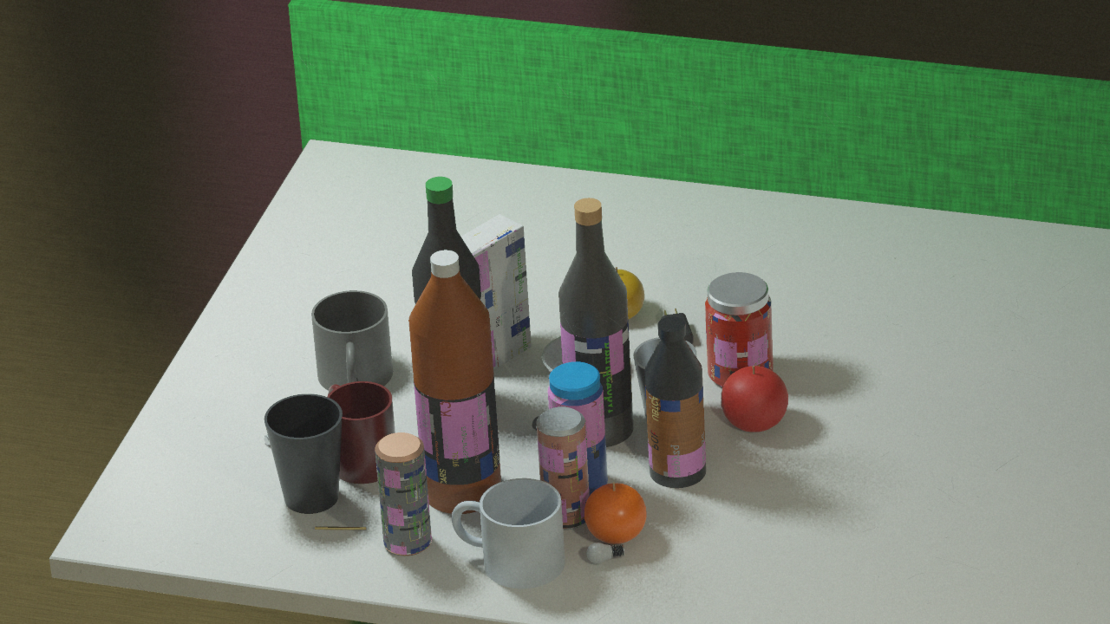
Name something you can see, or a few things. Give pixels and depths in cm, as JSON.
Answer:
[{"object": "jar", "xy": [737, 325], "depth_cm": 494.1}, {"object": "cup", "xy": [306, 450], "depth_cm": 478.2}]

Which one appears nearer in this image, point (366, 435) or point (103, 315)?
point (366, 435)

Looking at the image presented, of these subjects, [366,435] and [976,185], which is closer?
[366,435]

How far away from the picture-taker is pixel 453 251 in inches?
185.08

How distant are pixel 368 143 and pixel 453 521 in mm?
865

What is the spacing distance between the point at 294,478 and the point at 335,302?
12.23 inches

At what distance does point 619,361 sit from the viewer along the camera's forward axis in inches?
191.59

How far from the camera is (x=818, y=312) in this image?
5122mm

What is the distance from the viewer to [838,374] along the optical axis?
5.01 m

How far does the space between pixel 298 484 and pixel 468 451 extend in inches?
7.64

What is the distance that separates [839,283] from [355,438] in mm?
665

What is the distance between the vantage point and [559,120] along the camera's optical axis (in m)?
5.37

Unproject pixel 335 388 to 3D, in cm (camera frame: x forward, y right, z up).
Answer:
(488.9, -24.6, -8.6)

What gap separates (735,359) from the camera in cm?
496.8

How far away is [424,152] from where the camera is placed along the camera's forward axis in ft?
17.91

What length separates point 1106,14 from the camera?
23.110ft

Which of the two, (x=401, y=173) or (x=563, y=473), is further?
(x=401, y=173)

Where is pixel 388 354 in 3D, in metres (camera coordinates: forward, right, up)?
(5.032, -0.192, -0.049)
